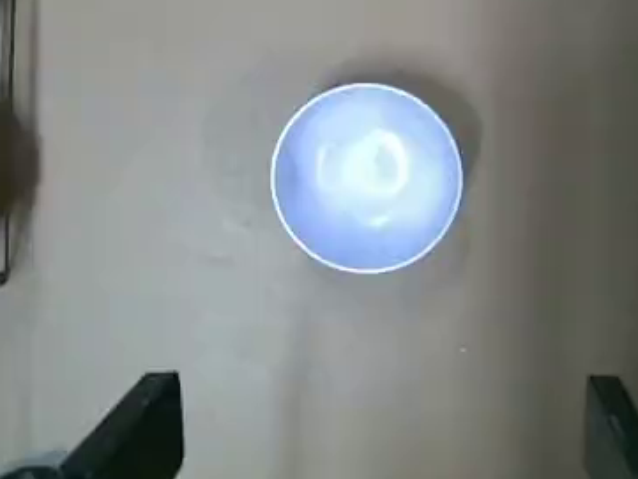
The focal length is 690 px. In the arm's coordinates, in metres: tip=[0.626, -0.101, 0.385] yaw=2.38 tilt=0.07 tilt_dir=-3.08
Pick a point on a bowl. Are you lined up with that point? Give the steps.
Bowl: at (368, 170)
Spot straight below the gripper: (399, 190)
Gap right in the image ≈ -0.024 m
Gap up in the image ≈ 0.015 m
Image right, in the arm's axes = (cos(yaw), sin(yaw)) = (cos(2.38), sin(2.38)) = (-0.724, 0.690)
Image up, in the arm's axes = (-sin(yaw), cos(yaw)) = (-0.690, -0.724)
Move = gap right × image right + gap up × image up = -0.024 × (-0.724, 0.690) + 0.015 × (-0.690, -0.724) = (0.007, -0.027) m
New position = tip + move = (0.626, -0.101) + (0.007, -0.027) = (0.633, -0.128) m
Length of the move = √(0.007² + (-0.027)²) = 0.028 m
Lined up (within 0.02 m)? 0.028 ≥ 0.02, so no
